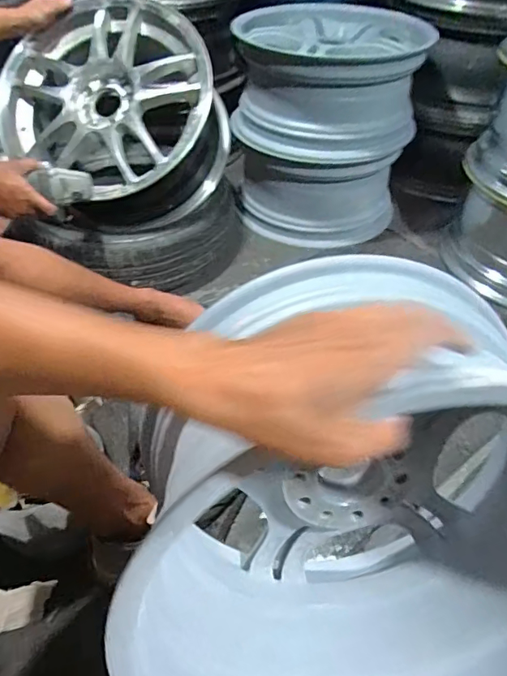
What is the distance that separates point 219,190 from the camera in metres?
1.157

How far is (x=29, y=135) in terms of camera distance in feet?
3.369

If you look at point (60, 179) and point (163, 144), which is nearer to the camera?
point (60, 179)

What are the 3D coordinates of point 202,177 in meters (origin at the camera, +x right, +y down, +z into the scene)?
(-0.118, -0.372, 1.102)

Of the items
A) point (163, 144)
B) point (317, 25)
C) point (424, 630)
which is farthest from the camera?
point (163, 144)

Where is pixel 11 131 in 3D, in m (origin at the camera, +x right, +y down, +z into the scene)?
(-0.526, -0.448, 1.041)

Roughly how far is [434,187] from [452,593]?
4.176 ft

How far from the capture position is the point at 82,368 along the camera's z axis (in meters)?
0.237

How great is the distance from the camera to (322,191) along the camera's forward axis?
118.1 cm

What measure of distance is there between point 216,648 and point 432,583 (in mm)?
272

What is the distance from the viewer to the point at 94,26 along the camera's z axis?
108.7cm

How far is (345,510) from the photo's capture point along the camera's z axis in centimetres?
54.0

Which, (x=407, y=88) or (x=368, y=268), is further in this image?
(x=407, y=88)

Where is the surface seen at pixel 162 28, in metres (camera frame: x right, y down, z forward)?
(-0.205, -0.699, 1.072)

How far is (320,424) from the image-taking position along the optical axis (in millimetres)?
233

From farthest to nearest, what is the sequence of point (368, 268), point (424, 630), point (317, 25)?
point (317, 25)
point (424, 630)
point (368, 268)

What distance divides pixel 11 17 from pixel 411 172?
1.099 metres

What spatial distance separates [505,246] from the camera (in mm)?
1085

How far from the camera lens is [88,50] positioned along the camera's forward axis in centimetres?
107.8

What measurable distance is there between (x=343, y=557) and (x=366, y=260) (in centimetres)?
45.1

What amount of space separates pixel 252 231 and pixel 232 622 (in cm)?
96.0

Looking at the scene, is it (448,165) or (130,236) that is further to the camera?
(448,165)

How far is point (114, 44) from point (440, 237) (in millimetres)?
917
